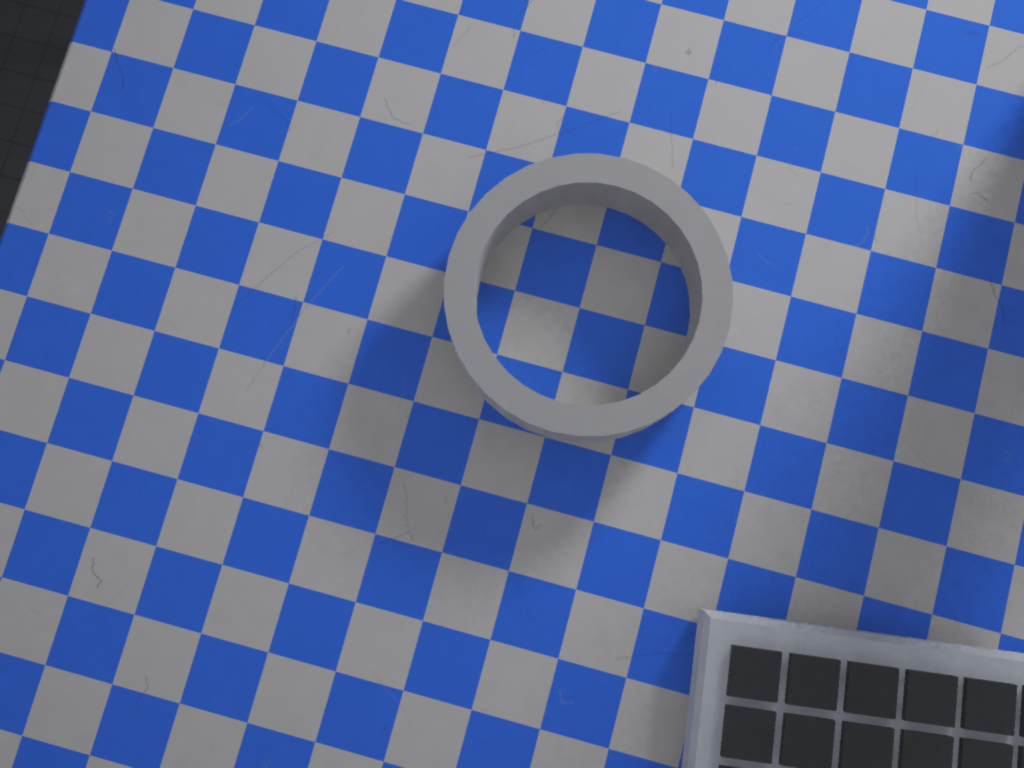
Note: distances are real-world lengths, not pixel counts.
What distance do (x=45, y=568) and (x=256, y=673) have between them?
8.2cm

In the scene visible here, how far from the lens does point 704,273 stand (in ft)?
1.116

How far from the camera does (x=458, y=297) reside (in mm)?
339

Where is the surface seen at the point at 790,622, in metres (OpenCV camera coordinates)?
(0.092, 0.079, 0.336)

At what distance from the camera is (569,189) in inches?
13.80

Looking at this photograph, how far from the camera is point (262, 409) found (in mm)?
358

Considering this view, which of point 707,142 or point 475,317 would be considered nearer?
point 475,317

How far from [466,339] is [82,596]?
0.159 meters

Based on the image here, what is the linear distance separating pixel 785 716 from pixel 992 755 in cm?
6.7

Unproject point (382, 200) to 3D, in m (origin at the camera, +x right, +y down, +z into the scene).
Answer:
(-0.047, -0.066, 0.369)

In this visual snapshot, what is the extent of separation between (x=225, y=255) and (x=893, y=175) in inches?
9.56

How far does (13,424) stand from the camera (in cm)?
35.7

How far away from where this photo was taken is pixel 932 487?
0.354 m

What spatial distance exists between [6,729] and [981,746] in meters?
0.320

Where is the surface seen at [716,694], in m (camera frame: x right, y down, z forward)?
(0.066, 0.101, 0.331)

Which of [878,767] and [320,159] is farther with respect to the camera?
[320,159]

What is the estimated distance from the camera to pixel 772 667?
32.9 cm

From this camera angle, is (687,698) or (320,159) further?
(320,159)

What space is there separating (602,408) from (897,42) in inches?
7.11

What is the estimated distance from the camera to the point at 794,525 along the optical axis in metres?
0.353

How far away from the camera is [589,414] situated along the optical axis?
334 mm
